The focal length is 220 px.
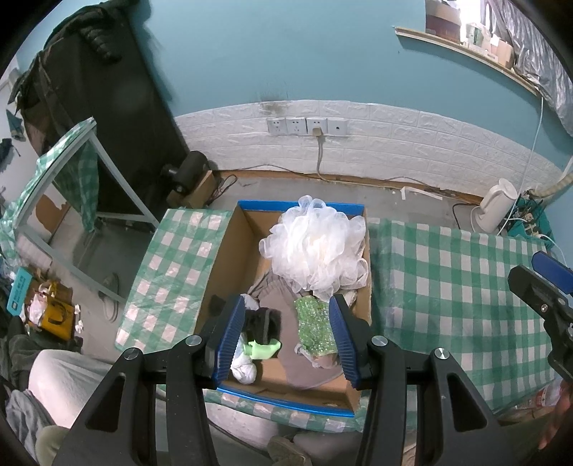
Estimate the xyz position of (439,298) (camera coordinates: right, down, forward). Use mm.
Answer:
(290, 106, 327)

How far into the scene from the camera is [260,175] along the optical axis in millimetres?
1106

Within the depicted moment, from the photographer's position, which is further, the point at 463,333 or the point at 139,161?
the point at 139,161

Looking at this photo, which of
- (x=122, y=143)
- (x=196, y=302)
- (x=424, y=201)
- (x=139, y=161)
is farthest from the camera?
(x=424, y=201)

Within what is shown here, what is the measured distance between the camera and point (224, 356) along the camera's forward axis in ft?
0.248

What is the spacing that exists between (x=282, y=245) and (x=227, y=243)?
0.103m

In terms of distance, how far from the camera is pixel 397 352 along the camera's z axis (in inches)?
2.62

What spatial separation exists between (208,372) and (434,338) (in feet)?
1.267

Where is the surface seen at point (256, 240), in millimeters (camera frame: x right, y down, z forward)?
(-60, -2, 460)

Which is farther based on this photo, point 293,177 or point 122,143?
point 293,177

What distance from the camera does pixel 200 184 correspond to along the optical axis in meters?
1.015

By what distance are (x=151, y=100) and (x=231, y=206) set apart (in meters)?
0.671

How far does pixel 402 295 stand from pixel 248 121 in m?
0.884

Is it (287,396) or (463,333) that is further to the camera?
(463,333)

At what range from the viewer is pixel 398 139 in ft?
2.416

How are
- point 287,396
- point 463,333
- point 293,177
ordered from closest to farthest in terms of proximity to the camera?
point 287,396, point 463,333, point 293,177

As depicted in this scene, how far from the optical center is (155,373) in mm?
61

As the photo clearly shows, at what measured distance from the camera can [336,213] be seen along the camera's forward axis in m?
0.294

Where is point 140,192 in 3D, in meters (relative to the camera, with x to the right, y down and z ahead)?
(-0.658, -0.223, 0.828)

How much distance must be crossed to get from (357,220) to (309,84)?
64.7cm

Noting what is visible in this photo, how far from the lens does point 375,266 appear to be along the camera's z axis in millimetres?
380

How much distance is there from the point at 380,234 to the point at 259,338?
297 millimetres

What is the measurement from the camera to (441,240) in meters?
0.376
